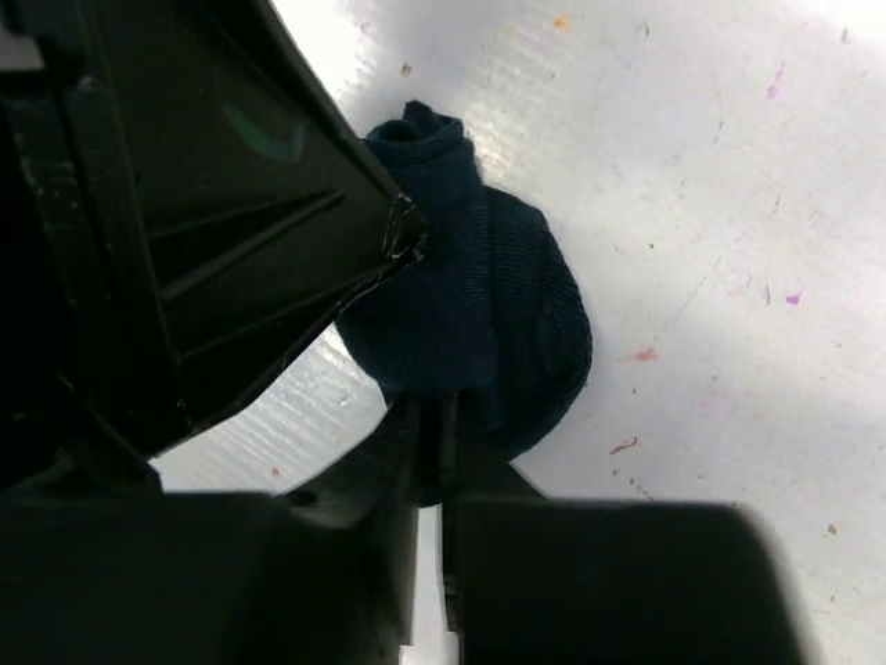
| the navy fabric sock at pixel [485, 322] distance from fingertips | 27 mm |
